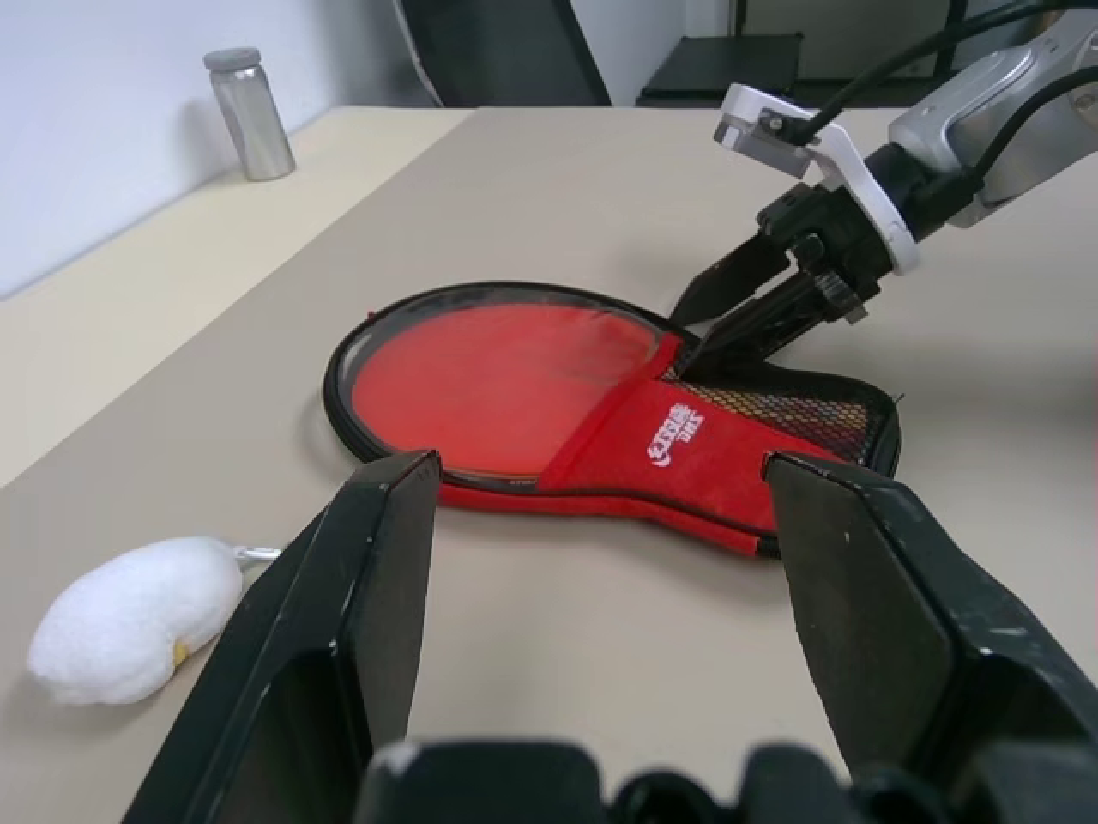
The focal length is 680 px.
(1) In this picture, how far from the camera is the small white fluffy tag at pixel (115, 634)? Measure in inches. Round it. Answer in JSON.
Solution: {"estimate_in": 9}
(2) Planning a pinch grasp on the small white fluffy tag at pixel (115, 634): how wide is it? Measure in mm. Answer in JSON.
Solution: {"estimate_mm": 44}
